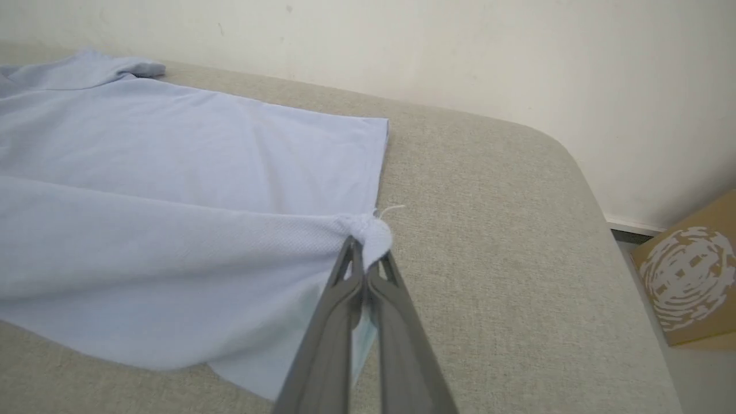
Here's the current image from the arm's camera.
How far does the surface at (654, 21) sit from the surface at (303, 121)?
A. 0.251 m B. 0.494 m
B.
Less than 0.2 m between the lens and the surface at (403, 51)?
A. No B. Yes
A.
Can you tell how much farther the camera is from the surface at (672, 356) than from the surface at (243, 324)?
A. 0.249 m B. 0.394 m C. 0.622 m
B.
